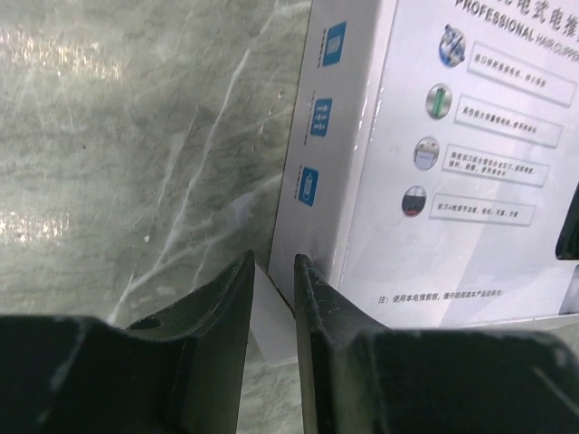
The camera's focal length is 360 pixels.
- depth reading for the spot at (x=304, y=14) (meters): 0.168
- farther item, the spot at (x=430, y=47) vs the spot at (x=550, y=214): spot at (x=550, y=214)
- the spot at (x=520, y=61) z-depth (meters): 0.150
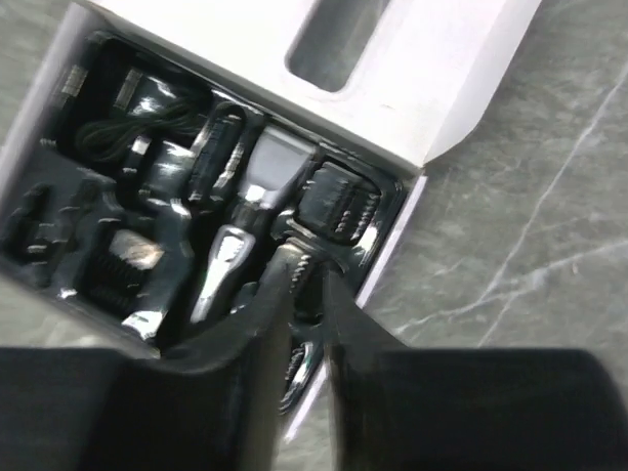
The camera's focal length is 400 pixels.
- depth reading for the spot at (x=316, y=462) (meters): 0.338
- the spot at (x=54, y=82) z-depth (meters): 0.285
